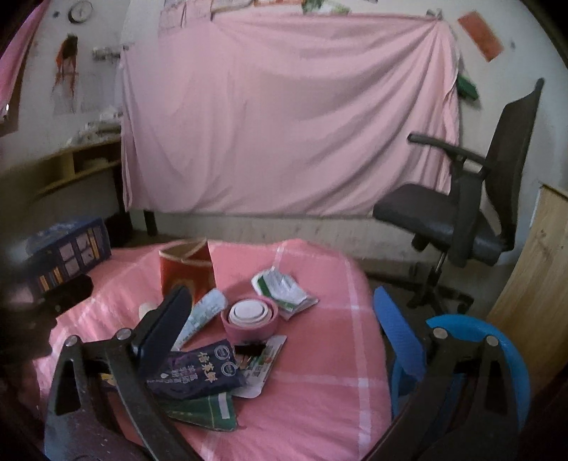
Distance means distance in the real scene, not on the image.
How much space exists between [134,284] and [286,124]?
3.091ft

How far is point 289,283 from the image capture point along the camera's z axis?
10.50 inches

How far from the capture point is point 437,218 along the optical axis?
45.9cm

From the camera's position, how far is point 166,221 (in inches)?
53.11

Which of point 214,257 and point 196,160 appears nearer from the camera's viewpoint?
point 214,257

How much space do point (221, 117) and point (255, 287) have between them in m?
0.998

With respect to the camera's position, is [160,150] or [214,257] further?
[160,150]

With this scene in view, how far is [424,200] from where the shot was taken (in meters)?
0.604

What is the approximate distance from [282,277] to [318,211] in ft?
2.840

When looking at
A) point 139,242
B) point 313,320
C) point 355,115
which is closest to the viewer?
point 313,320

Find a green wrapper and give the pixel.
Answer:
[206,411]

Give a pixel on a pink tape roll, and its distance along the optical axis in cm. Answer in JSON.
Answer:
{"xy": [250, 317], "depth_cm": 19.3}

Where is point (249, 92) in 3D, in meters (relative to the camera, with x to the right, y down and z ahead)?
(-0.153, -0.654, 0.917)

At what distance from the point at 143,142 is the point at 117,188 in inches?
20.40

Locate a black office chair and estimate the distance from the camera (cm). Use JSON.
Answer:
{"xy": [461, 212], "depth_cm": 35.5}

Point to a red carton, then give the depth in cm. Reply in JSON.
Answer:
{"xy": [186, 273], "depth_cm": 20.7}

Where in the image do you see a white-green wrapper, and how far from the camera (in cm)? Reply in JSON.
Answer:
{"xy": [284, 289], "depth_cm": 25.6}

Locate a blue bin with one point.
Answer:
(516, 363)

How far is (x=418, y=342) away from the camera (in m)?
0.062

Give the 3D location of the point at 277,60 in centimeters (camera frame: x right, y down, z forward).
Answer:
(-1.2, -80.2, 83.1)

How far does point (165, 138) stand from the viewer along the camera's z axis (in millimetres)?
1042

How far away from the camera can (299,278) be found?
0.916ft

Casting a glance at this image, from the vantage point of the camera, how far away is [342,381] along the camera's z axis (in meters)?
0.139
